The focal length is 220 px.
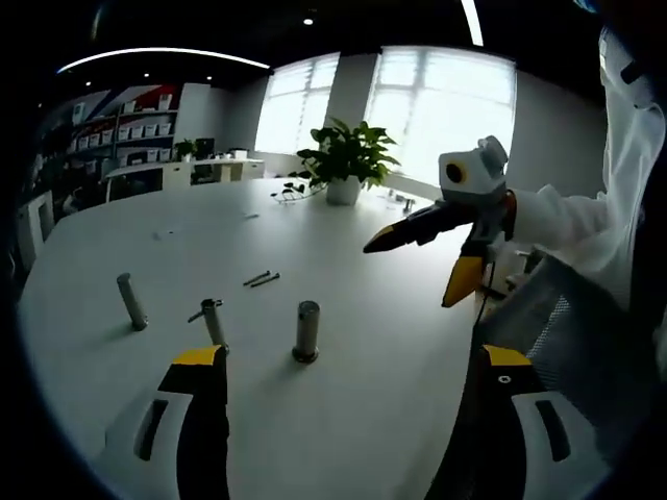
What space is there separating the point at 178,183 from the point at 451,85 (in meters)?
3.549

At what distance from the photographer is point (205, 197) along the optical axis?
680 millimetres

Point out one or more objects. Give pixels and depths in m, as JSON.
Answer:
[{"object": "pins", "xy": [305, 330], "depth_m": 0.186}, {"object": "potted plant", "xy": [347, 161], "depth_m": 0.785}]

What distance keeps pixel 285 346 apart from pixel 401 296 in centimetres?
20.7

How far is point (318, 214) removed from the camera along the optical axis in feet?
2.290

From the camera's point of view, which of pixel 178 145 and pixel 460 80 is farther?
pixel 178 145

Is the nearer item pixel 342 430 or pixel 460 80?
pixel 342 430

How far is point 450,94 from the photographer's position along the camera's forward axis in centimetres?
185.5

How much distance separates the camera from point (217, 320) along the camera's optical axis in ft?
0.538

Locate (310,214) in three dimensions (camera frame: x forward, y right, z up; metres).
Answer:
(0.679, -0.118, 0.129)

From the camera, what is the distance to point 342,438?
13.3 cm

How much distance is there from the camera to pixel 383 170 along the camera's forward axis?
36.03 inches

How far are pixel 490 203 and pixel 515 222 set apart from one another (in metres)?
0.057

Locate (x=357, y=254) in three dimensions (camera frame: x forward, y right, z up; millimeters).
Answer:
(466, 22, 1)

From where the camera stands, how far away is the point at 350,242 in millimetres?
523

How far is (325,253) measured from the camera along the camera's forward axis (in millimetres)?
440

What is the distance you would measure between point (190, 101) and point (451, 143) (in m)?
5.474
